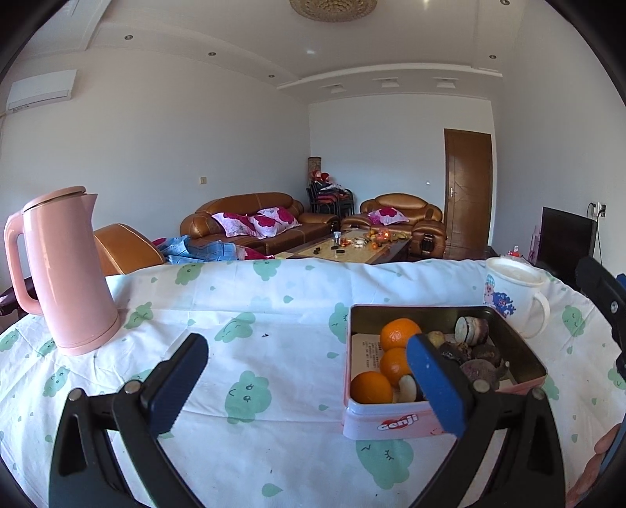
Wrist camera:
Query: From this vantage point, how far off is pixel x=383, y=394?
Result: 0.17 m.
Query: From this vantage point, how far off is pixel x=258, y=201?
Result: 3.13 m.
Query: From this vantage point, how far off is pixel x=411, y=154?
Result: 3.58 m.
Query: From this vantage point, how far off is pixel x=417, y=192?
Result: 3.72 m.
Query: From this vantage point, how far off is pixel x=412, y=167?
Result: 3.63 m.
